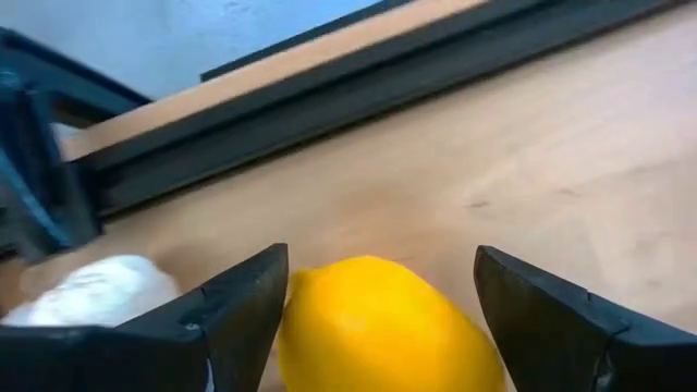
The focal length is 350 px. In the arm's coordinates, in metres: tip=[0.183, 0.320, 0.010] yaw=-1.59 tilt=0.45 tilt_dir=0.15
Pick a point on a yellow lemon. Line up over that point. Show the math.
Yellow lemon: at (376, 335)
Going straight down, the gripper lands at: (384, 261)
Gap right in the picture ≈ -0.003 m
Gap up in the picture ≈ -0.016 m
Picture right, in the arm's axes = (cos(yaw), sin(yaw)) = (cos(-1.59), sin(-1.59)) = (-0.019, -1.000)
Picture up, in the arm's axes = (-sin(yaw), cos(yaw)) = (1.000, -0.019)
Move = gap right * picture right + gap up * picture up = -0.003 * (-0.019, -1.000) + (-0.016) * (1.000, -0.019) = (-0.016, 0.003) m
New position = tip + move = (0.183, 0.320) + (-0.016, 0.003) = (0.167, 0.323) m
Distance to move = sqrt((-0.016)^2 + 0.003^2) = 0.016 m
Lined up before the move (within 0.02 m)? 0.016 < 0.02, so yes
